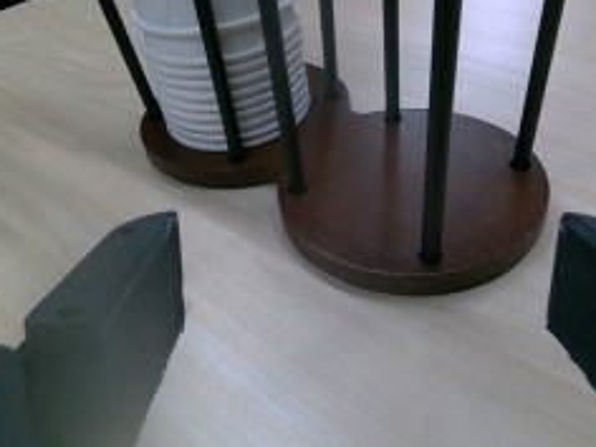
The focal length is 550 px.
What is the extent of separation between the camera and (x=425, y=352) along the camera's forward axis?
173mm

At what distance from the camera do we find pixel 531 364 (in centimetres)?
16.5

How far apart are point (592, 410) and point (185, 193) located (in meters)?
0.179

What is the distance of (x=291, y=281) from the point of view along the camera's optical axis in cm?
20.3

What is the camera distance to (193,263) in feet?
0.712

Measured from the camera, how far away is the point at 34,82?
363mm

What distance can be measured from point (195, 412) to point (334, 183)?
104 millimetres

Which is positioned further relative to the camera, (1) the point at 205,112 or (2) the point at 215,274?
(1) the point at 205,112

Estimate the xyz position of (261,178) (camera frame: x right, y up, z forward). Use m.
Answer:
(-0.016, 0.020, 0.245)

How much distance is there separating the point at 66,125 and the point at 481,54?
9.50 inches

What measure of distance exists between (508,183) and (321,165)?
0.077 meters

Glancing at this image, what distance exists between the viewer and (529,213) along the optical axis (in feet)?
0.647

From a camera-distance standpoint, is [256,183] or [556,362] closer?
[556,362]

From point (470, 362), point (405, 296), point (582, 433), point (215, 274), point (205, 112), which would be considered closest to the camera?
point (582, 433)

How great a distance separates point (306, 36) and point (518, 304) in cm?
24.6

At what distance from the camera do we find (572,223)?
9.2 centimetres

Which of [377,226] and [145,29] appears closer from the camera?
[377,226]

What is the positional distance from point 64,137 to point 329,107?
0.484 ft

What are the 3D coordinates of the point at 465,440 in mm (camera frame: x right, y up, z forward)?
(46, -60, 150)

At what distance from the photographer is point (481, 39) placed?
32.9cm

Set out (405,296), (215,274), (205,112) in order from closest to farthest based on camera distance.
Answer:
(405,296)
(215,274)
(205,112)

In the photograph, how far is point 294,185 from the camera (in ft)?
0.724

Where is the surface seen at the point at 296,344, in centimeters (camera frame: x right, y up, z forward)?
(0.0, -4.0, 18.2)
